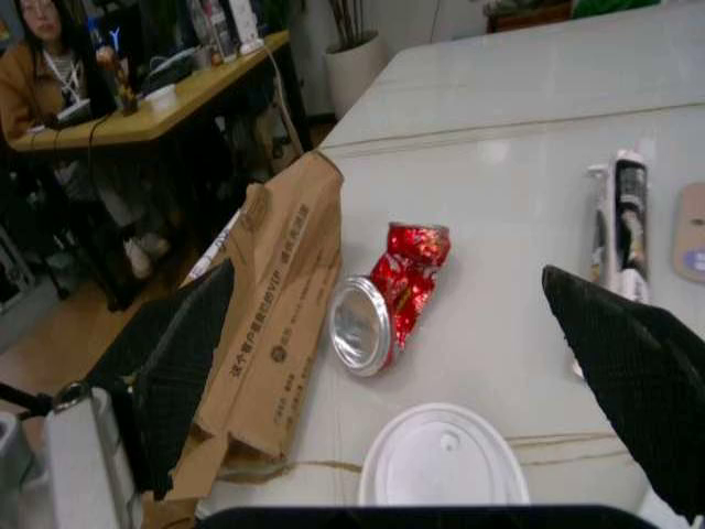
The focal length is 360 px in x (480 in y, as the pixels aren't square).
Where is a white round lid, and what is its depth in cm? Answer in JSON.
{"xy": [441, 468], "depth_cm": 19.2}
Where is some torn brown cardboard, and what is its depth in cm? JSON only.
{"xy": [270, 320], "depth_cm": 29.8}
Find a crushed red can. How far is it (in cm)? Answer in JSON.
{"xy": [384, 303], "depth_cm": 24.6}
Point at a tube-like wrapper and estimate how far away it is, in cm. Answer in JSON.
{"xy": [622, 236], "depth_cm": 25.6}
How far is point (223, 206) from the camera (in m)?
2.190
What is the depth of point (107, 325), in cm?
187.1
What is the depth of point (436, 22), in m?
2.298
